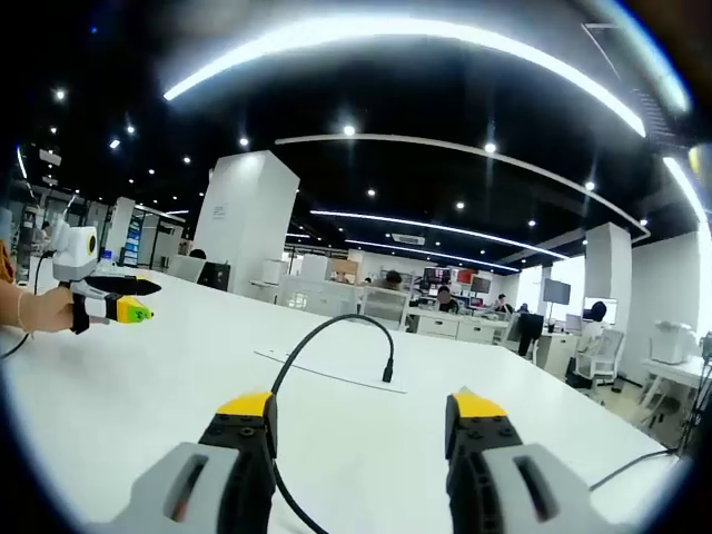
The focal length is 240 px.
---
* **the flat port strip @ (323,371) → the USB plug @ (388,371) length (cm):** 12
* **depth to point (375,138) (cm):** 238
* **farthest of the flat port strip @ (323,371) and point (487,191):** point (487,191)
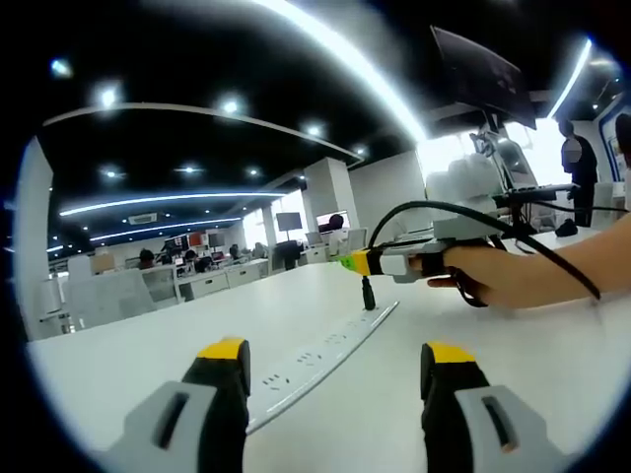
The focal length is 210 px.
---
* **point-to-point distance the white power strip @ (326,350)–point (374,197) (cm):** 555
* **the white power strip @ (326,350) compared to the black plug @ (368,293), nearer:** white power strip
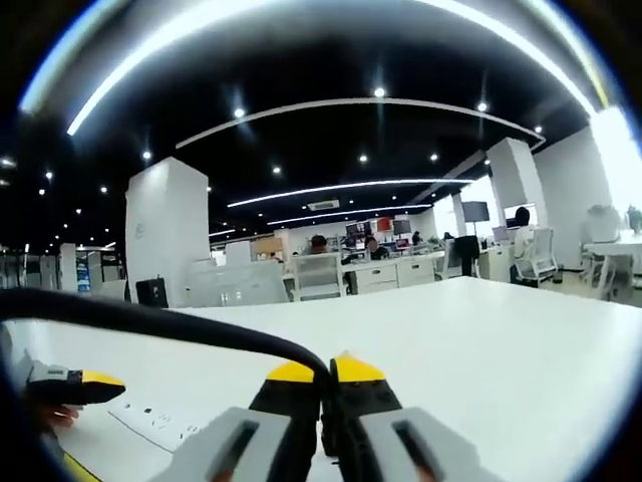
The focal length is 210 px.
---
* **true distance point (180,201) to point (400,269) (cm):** 286
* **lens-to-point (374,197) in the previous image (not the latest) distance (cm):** 546
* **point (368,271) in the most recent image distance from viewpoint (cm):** 204
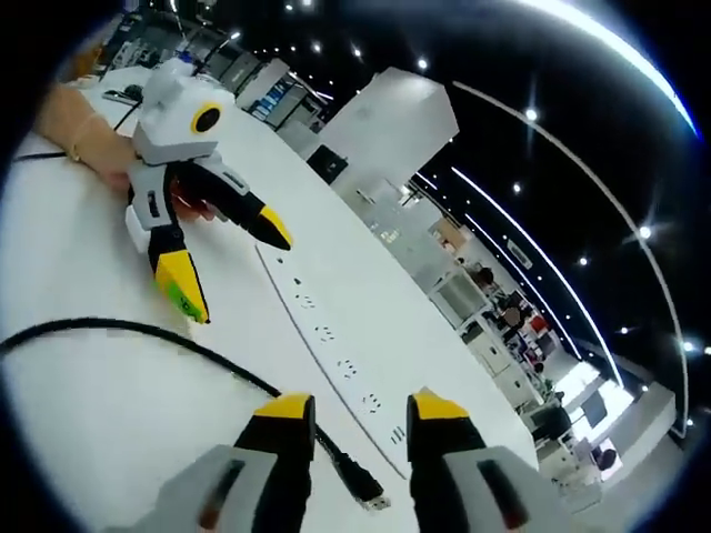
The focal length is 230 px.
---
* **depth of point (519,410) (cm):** 155
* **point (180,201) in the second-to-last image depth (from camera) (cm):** 233
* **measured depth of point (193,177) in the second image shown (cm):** 370
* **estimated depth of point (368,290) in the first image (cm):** 227
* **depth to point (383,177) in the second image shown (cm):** 522
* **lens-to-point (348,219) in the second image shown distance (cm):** 406
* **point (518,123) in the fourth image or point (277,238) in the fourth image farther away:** point (518,123) in the fourth image
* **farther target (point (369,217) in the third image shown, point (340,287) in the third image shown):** point (369,217) in the third image shown
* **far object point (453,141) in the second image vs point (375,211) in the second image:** point (375,211) in the second image
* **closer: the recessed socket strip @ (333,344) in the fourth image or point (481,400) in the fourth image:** recessed socket strip @ (333,344) in the fourth image
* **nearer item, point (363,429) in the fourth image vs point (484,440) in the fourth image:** point (363,429) in the fourth image
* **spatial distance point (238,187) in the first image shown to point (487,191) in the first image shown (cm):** 383
